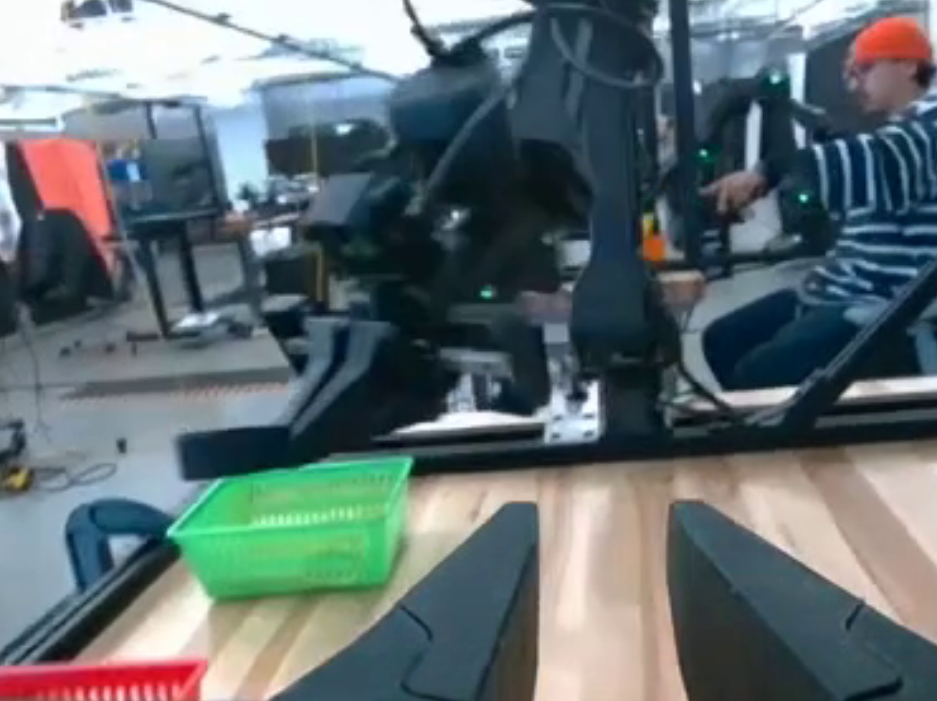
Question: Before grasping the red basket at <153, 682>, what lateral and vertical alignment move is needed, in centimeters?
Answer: 19.5 to the left; 20.6 down

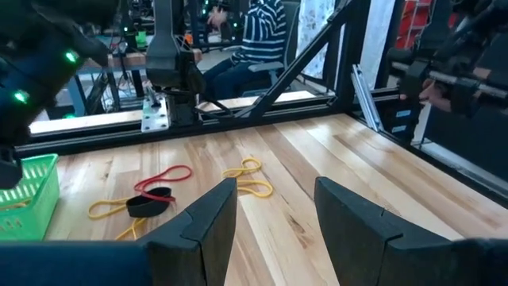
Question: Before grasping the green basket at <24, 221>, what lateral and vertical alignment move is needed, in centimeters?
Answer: 24.7 to the left; 10.6 down

